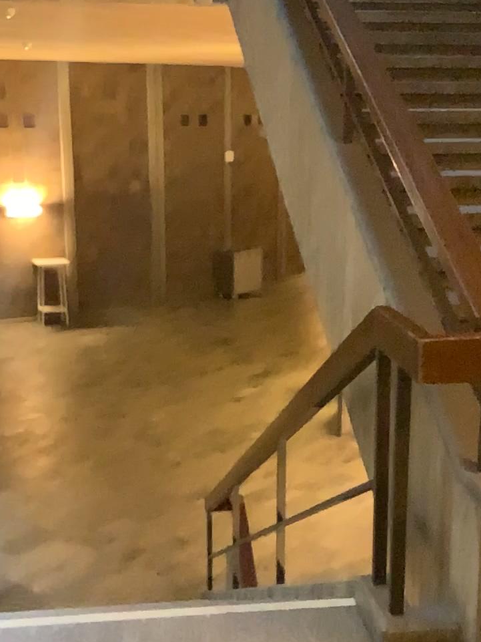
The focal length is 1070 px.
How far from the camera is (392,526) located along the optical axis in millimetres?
3192

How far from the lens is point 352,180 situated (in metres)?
4.27

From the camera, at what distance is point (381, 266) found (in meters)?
3.96

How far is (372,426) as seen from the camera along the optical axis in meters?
3.78

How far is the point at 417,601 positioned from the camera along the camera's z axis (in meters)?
3.15

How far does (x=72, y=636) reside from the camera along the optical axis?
3.01 metres

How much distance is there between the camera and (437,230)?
3.29 m
